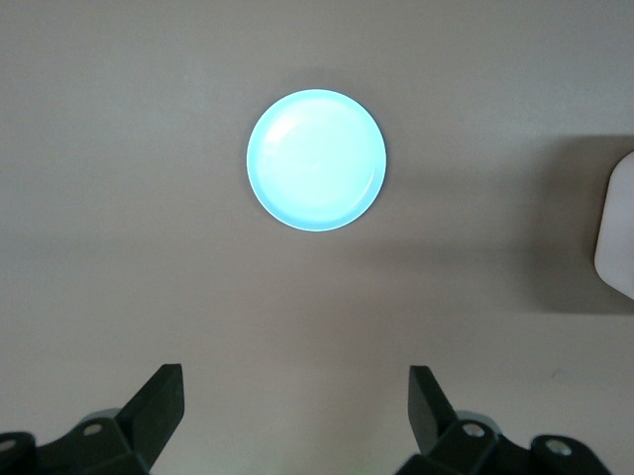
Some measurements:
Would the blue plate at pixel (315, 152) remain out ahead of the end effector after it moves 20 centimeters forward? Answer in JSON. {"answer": true}
